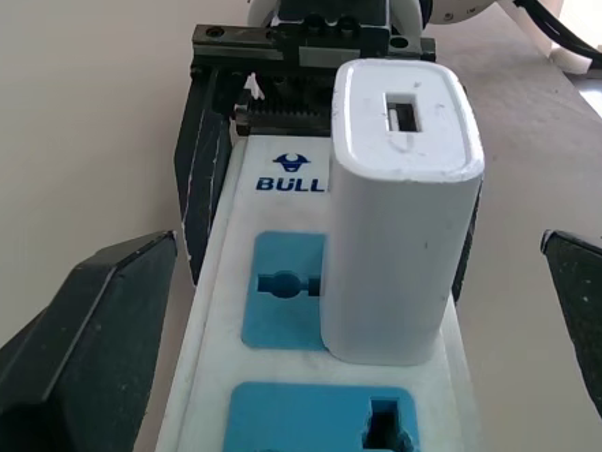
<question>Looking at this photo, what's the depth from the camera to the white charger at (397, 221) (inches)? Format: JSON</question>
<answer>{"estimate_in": 3.4}</answer>
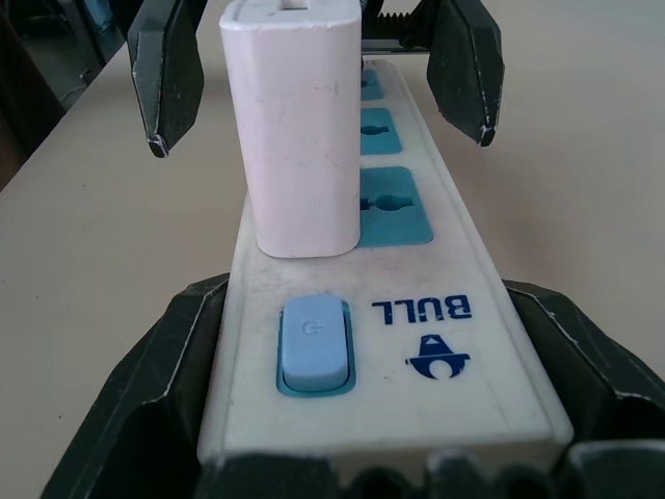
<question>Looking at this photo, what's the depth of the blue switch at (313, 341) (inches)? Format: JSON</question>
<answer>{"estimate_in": 2.7}</answer>
